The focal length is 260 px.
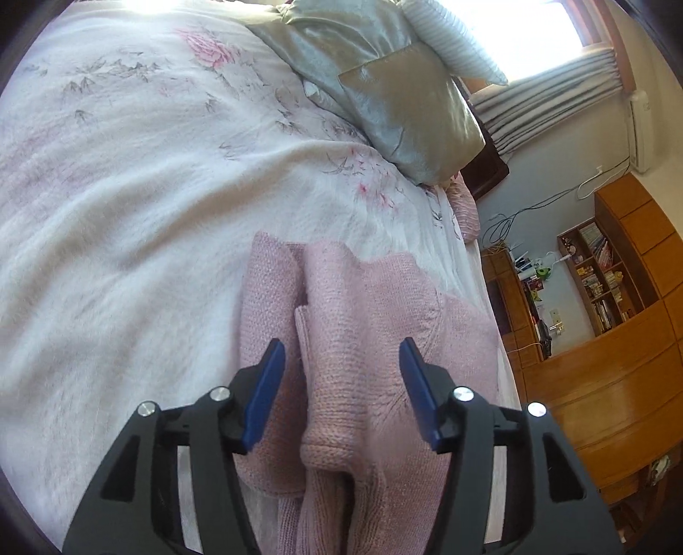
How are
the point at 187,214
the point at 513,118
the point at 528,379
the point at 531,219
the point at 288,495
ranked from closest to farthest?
the point at 288,495
the point at 187,214
the point at 513,118
the point at 528,379
the point at 531,219

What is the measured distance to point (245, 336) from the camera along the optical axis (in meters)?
0.13

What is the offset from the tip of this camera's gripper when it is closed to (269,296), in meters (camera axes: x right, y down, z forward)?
(-0.041, -0.026, 0.013)

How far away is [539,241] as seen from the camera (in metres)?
2.15

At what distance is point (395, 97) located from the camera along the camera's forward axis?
48.7 cm

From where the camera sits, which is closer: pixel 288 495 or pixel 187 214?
pixel 288 495

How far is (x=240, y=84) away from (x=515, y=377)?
2.21m

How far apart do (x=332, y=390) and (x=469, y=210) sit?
114.7cm

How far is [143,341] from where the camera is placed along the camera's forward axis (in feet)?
0.31

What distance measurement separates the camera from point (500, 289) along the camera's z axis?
203.9 centimetres

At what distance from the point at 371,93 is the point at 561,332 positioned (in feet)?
8.66

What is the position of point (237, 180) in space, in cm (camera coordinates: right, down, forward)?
(-7.7, -7.3, 17.3)

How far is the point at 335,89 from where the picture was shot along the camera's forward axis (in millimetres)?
460

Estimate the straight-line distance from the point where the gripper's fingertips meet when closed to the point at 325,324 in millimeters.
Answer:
15

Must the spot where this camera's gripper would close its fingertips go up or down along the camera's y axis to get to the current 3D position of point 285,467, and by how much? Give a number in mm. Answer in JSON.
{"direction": "down", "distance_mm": 56}

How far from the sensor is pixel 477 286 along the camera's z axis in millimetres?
925

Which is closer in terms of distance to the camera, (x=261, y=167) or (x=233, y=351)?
(x=233, y=351)

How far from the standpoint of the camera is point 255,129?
0.22 meters

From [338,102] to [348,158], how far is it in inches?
9.40

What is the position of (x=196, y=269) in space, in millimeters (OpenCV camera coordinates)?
(-86, -7, 137)

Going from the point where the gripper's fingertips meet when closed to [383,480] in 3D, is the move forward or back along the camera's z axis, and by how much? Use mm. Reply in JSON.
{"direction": "back", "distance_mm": 28}

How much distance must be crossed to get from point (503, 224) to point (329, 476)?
99.72 inches

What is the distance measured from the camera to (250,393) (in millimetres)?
78

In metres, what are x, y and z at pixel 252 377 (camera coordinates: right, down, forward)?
(-0.032, 0.035, 0.086)

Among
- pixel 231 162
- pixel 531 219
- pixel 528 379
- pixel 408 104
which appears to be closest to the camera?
pixel 231 162

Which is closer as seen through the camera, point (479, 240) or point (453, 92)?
point (453, 92)

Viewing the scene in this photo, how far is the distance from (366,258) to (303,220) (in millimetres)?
94
